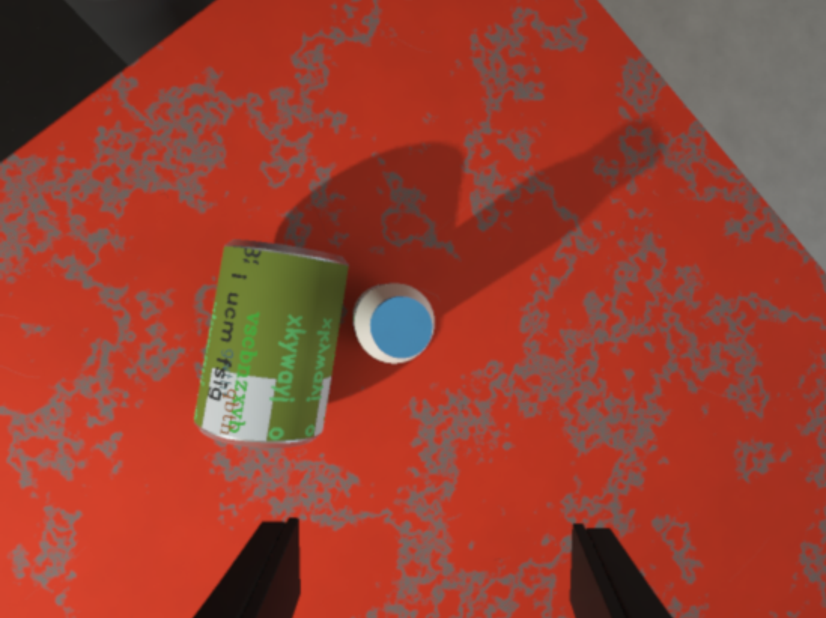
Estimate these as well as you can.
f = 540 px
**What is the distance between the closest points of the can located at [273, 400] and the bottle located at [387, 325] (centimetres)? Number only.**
0.8

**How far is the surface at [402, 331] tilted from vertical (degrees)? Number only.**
90

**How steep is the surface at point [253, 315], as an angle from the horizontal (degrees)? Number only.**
14

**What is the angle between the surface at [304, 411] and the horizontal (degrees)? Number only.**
45

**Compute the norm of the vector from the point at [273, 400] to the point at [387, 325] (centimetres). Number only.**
8.2

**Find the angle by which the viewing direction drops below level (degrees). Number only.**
82

